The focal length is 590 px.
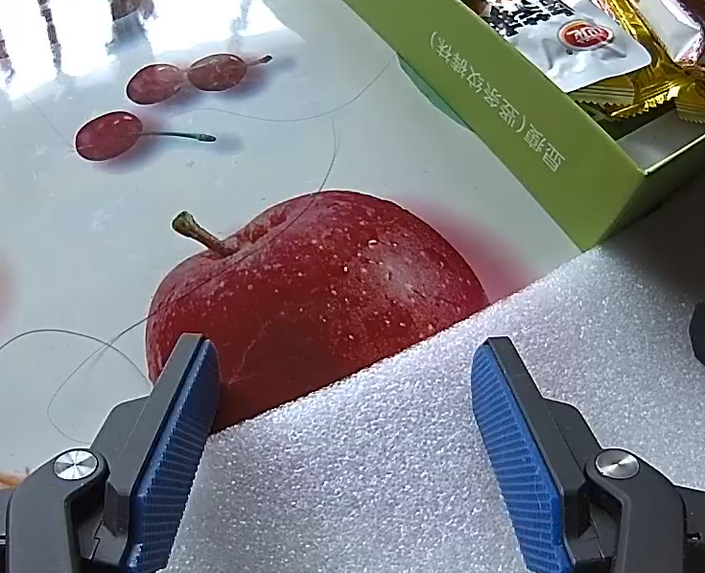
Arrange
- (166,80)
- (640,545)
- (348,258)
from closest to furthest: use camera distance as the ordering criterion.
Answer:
(640,545), (348,258), (166,80)

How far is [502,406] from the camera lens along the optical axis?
0.102 meters

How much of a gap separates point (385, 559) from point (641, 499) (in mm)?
54

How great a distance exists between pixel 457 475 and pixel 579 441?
0.120 ft

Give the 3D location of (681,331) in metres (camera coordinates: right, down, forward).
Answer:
(0.088, 0.015, 0.141)

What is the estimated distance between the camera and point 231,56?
0.597ft

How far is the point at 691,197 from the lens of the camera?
167 mm

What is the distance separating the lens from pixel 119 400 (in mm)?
122

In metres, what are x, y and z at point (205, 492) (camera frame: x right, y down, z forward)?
(-0.028, 0.041, 0.109)

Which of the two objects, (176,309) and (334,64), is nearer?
(176,309)

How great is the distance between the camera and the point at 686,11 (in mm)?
167

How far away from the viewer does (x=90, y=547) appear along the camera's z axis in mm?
66

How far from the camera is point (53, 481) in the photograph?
0.238 feet

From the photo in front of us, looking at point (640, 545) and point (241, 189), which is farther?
point (241, 189)

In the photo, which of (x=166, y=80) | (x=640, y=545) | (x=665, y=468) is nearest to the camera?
(x=640, y=545)

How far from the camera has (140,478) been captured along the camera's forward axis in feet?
0.252

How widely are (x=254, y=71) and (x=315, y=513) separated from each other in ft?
0.444

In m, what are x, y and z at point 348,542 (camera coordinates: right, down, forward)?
(-0.001, 0.050, 0.108)

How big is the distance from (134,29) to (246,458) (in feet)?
0.505

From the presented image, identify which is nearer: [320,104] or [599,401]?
[599,401]

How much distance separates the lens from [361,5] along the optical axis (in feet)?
0.643

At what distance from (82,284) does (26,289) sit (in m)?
0.015

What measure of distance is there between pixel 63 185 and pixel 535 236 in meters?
0.132
